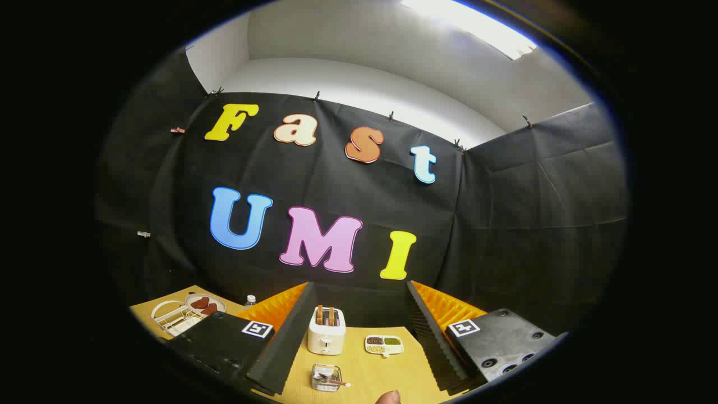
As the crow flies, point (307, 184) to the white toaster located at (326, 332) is 71.2 centimeters.
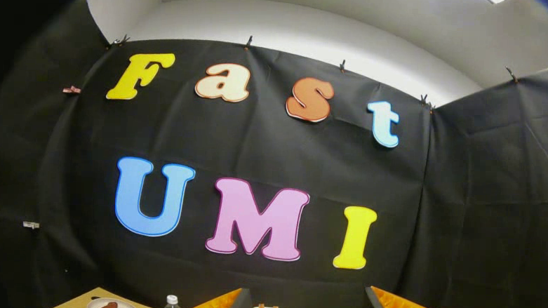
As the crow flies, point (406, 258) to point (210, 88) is 126.1 centimeters.
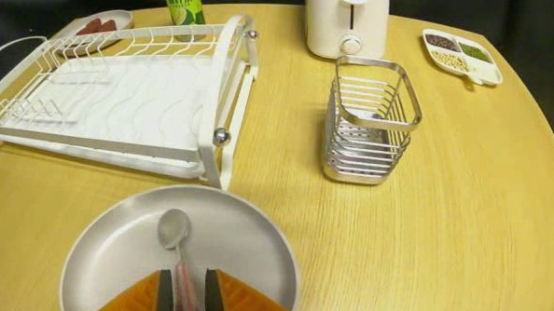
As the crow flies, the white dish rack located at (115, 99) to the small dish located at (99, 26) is 34.7 centimeters.
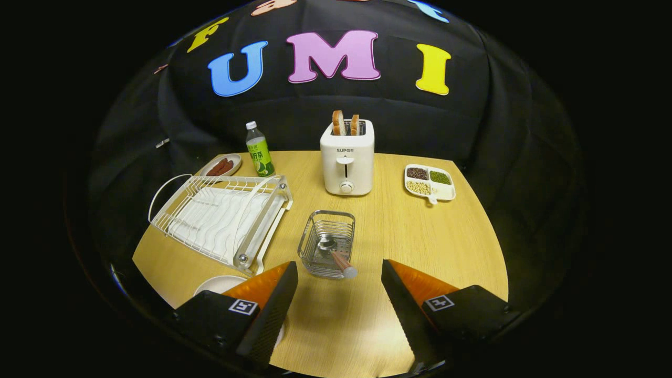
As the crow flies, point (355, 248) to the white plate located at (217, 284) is 30.3 centimeters.
